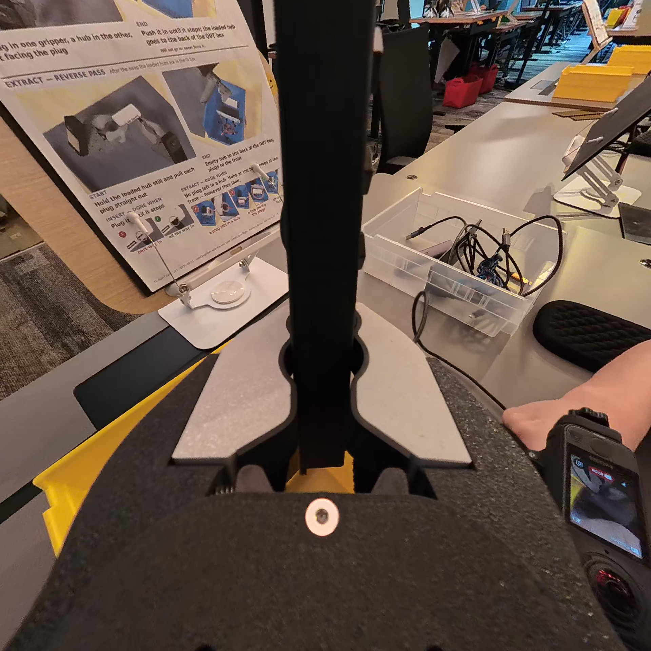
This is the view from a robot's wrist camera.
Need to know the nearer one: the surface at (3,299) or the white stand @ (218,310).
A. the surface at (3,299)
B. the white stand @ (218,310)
B.
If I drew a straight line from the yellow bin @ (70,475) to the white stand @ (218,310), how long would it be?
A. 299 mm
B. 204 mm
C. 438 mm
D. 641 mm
A.
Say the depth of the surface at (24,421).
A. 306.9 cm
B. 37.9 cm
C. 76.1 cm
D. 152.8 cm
B.
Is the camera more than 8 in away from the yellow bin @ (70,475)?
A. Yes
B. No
A.
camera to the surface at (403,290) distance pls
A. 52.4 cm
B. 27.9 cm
A.
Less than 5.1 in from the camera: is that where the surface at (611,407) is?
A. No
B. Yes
A.
